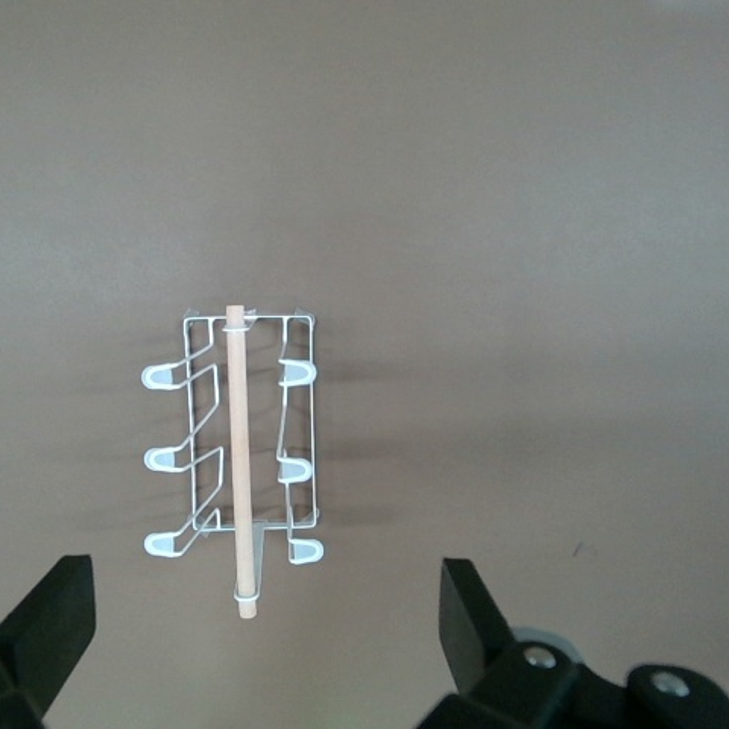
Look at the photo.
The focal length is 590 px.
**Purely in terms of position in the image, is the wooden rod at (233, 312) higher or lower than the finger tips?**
higher

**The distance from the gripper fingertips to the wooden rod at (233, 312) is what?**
12 inches

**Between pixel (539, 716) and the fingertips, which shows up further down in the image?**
pixel (539, 716)

